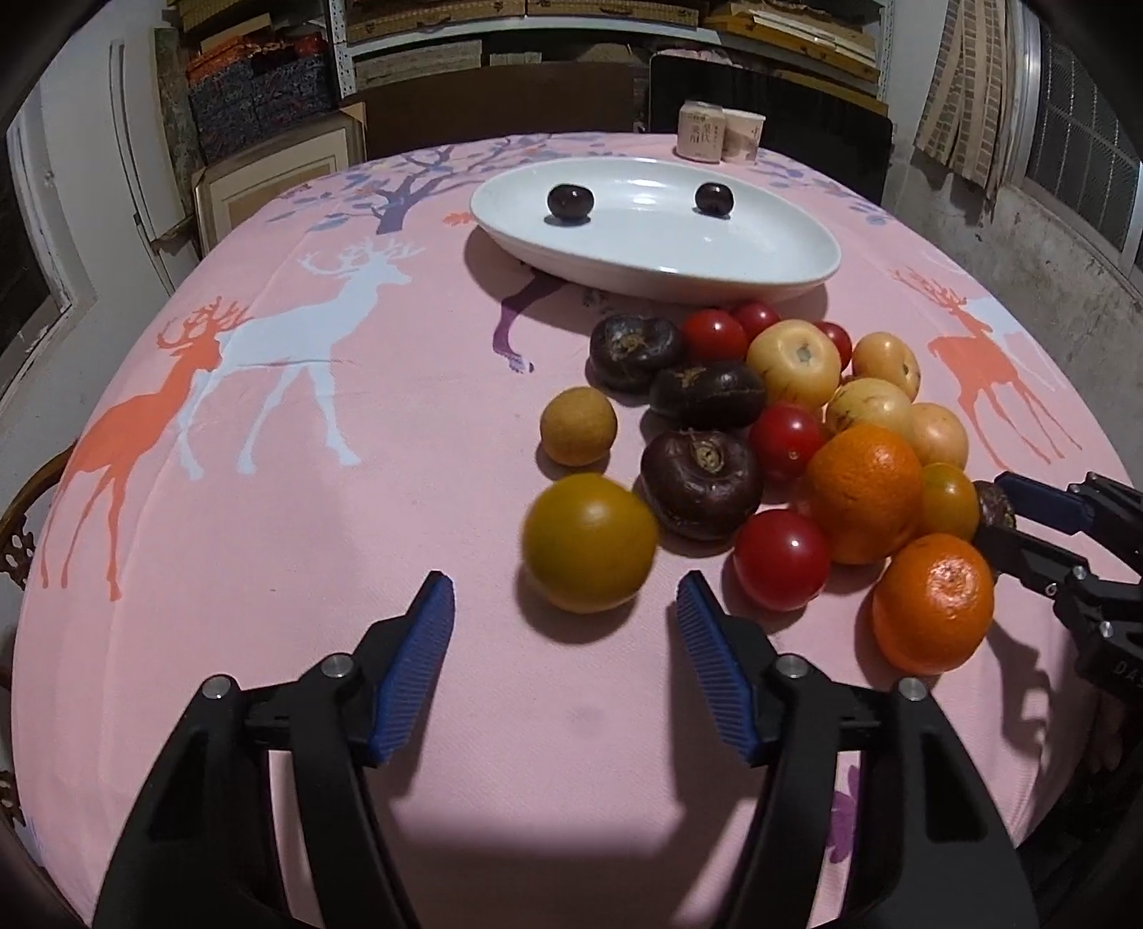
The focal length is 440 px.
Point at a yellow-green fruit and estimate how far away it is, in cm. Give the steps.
Location: (589, 542)
Endpoints: (534, 501), (641, 587)
Size in the image = √((641 - 534)² + (587 - 501)²) = 137 px
Actual size ≈ 3.5 cm
Distance from the camera = focal length · actual size / size in the image = 440 · 3.5 / 137 = 11.2 cm
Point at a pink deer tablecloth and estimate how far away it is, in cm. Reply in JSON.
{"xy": [285, 572], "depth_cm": 12.7}
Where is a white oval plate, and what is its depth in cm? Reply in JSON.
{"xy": [786, 258], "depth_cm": 26.2}
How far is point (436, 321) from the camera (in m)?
0.219
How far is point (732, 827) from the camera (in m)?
0.081
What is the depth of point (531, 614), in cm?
12.4
